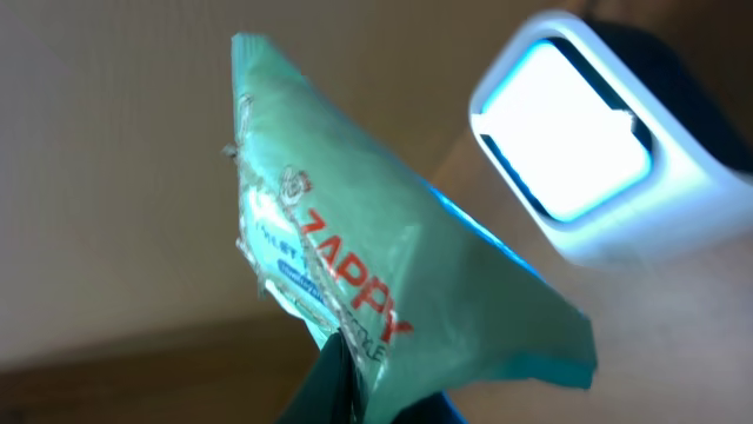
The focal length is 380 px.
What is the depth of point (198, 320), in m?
0.735
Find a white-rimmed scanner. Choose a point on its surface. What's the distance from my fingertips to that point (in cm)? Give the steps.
Where the fingertips would meet: pixel (372, 350), depth ≈ 9.5 cm
White-rimmed scanner: pixel (615, 148), depth ≈ 17.0 cm
Forward = object depth - fingertip depth = 17.0 - 9.5 = 7.5 cm
Right of the fingertips ≈ 10.9 cm
Down from the fingertips ≈ -6.2 cm
Total distance = sqrt(forward^2 + right^2 + down^2) = sqrt(7.5^2 + 10.9^2 + (-6.2)^2) = 14.6 cm
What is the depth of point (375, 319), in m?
0.066
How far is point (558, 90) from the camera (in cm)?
18.3
